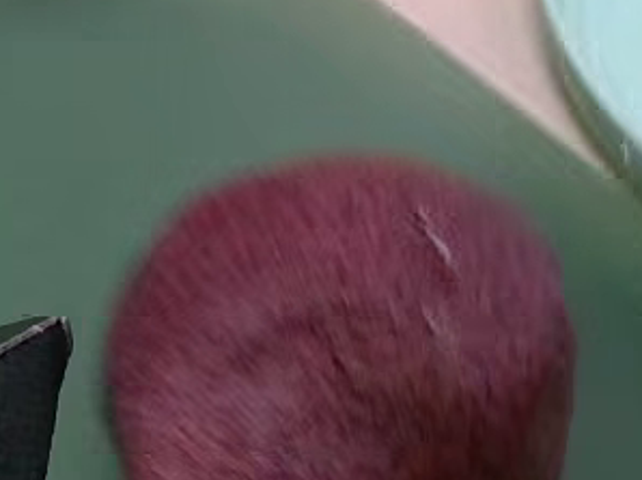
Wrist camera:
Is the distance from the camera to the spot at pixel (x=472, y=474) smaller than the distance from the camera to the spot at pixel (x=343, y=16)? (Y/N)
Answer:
Y
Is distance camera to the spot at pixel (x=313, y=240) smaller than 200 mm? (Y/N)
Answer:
Y
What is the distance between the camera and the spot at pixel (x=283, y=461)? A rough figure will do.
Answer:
87 mm
